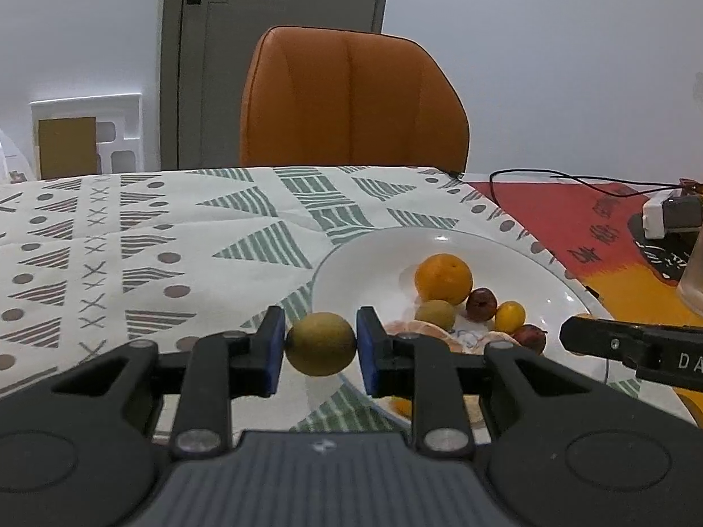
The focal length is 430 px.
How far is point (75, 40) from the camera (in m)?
1.296
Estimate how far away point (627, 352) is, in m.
0.142
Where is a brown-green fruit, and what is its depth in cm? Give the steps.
Pixel: (320, 343)
Endpoints: (320, 312), (320, 377)
Size in pixels = 377 − 312 = 65 px
Physical size ≈ 2.1 cm
Distance = focal length × physical size / size in pixels = 430 × 2.1 / 65 = 13.9 cm
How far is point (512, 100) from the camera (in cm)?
107.4
